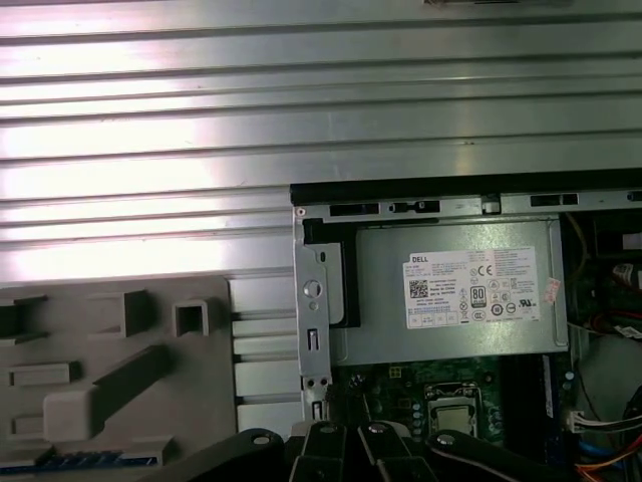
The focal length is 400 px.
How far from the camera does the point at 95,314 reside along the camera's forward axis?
369 millimetres

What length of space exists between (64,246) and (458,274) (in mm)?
360

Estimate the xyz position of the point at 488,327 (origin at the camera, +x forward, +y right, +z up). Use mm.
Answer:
(225, 95, -47)

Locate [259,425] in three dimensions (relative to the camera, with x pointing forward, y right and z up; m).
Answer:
(0.368, -0.058, -0.168)

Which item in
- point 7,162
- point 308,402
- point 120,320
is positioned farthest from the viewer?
point 7,162

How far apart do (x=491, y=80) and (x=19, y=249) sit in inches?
19.30

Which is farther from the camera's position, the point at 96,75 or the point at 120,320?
the point at 96,75

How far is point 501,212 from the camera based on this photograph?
8.61 inches

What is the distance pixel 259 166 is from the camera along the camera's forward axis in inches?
15.13

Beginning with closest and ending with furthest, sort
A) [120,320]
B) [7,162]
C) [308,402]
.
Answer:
[308,402] → [120,320] → [7,162]

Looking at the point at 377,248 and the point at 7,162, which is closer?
the point at 377,248

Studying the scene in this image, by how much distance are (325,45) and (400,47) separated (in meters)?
0.075

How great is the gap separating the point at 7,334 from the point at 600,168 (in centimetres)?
58.3

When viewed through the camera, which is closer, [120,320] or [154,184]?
[120,320]

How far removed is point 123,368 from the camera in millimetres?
292

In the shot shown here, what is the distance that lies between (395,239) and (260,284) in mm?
189

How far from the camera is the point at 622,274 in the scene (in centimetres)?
31.3

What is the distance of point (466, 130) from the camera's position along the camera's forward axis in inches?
15.39

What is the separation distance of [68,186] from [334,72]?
28.1cm

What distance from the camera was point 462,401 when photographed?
359mm

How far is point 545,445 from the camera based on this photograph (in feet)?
1.158

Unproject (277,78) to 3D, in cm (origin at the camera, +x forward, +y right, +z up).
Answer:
(38.8, -4.3, 16.3)

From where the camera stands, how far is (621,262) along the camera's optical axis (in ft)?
1.043
